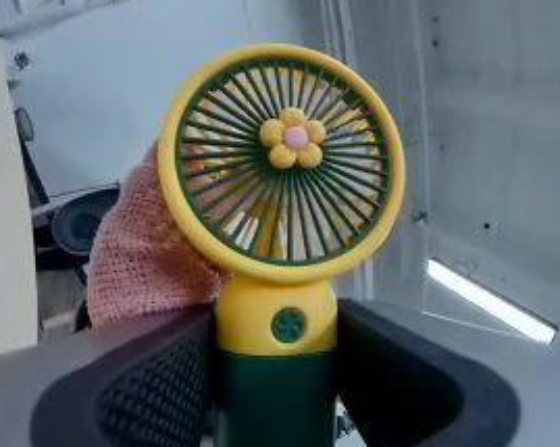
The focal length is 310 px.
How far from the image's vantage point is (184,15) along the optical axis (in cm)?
209.3

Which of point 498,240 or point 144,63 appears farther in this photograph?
point 498,240

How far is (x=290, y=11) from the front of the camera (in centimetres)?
251.1

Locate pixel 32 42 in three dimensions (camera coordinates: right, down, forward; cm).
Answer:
(-179.7, -121.0, 164.8)

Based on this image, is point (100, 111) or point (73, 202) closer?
point (73, 202)

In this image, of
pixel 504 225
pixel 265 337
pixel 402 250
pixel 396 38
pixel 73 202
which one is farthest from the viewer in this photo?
pixel 402 250

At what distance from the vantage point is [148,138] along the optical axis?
2.376 metres

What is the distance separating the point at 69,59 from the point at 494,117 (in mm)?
3590

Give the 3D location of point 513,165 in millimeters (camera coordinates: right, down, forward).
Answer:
(2156, -447, 2521)

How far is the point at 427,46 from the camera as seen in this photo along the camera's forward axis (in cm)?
264.1

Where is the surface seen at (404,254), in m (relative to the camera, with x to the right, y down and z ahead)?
(1.571, 0.428, 3.931)

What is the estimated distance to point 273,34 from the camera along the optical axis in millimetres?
2534

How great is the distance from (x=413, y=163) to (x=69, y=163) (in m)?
3.132

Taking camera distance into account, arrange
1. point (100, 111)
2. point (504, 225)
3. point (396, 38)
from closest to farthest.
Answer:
point (100, 111), point (396, 38), point (504, 225)

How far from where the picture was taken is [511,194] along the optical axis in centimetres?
267.6

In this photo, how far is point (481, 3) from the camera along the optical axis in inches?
76.22

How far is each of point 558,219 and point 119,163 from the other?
12.456ft

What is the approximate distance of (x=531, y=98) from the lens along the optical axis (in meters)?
2.056

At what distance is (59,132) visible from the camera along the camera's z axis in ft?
6.609

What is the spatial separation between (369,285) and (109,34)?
3.735m

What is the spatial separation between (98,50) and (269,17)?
4.971 ft

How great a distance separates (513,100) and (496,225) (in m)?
1.332

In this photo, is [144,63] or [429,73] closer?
[144,63]
